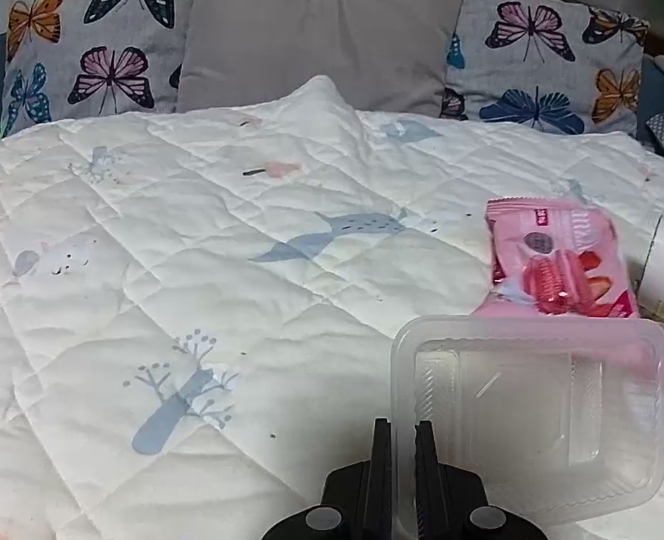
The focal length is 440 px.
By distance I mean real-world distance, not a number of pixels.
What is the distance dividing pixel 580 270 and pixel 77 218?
0.968 ft

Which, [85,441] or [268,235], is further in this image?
[268,235]

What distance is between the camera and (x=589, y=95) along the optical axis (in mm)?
880

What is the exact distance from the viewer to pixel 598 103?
889 millimetres

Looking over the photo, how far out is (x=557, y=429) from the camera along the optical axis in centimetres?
11.4

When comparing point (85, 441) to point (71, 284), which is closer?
point (85, 441)

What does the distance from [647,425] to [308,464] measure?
0.116 meters

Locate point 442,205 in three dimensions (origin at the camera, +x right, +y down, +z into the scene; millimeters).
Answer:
(68, -41, 270)

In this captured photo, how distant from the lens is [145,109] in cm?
88.2

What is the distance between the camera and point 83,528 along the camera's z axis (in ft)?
0.401

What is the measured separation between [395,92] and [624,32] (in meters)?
0.636

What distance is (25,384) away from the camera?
0.539 ft

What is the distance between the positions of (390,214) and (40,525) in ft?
0.777

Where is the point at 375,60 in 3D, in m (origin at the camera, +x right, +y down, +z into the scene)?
(0.078, -0.442, 0.856)

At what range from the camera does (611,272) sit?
192 millimetres

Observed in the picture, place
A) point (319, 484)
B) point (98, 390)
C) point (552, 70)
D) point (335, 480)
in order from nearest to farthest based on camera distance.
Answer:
point (335, 480) → point (319, 484) → point (98, 390) → point (552, 70)

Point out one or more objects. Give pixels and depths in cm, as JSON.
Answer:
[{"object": "white quilted bed", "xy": [109, 279], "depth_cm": 21.2}]

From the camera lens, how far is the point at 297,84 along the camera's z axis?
0.863 meters
